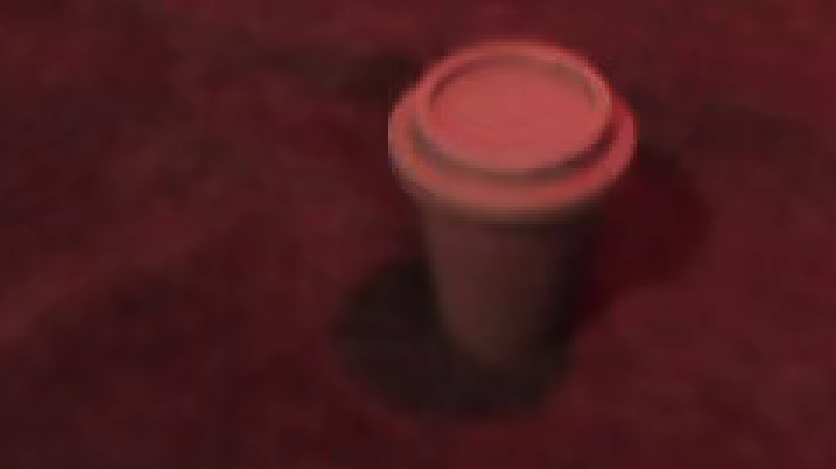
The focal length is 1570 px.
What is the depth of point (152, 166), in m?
0.27
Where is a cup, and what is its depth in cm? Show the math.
Position in the image: (508, 148)
Edge pixels: (440, 316), (547, 46)
Size in the image = √((547 - 440)² + (316 - 46)²) = 290 px
Actual size ≈ 4.4 cm
Distance = focal length · actual size / size in the image = 1570 · 4.4 / 290 = 23.8 cm
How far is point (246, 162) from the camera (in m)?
0.27
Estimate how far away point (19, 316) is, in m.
0.24
